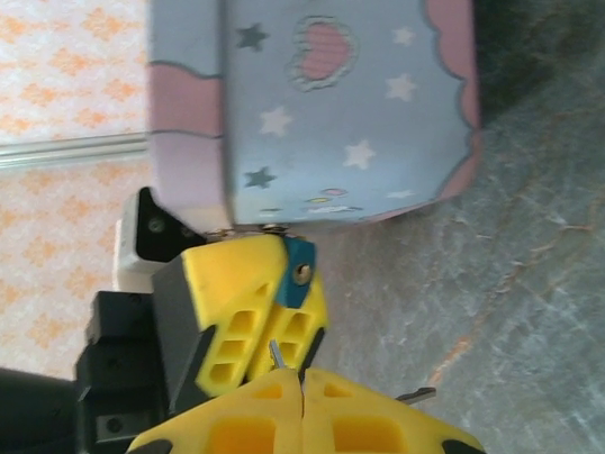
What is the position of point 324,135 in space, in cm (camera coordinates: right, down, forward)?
(0.5, -2.1, 9.9)

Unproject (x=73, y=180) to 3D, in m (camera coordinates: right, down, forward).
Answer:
(-0.438, -0.089, 0.838)

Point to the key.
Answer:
(277,355)

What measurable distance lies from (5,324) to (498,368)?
2.633ft

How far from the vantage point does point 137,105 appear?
2.608 feet

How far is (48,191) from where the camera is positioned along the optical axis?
821 mm

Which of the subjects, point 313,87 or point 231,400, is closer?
point 231,400

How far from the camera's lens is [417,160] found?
10.4cm

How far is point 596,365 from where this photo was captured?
129mm

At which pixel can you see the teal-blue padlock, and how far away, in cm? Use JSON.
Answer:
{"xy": [299, 275], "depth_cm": 15.7}

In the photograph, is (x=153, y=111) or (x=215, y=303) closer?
(x=153, y=111)

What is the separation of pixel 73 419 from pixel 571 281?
229 mm

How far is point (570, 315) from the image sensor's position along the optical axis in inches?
5.30

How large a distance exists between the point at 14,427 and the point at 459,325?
0.690 feet

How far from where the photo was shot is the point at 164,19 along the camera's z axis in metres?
0.10

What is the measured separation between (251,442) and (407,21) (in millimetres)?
95

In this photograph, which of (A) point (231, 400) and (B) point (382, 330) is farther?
(B) point (382, 330)

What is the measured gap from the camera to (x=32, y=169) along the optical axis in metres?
0.83

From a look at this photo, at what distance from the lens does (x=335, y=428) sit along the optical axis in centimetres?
6.9
